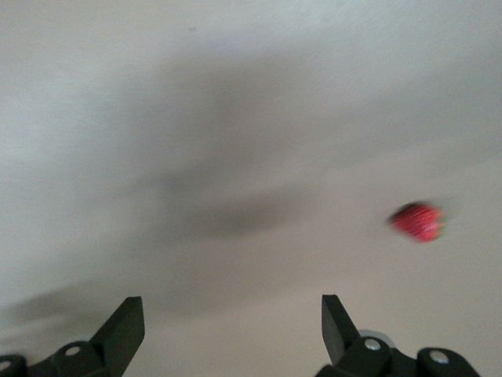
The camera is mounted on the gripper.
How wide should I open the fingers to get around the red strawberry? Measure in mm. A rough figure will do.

Something like 37 mm.

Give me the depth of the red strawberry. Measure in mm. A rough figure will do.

The depth is 250 mm.

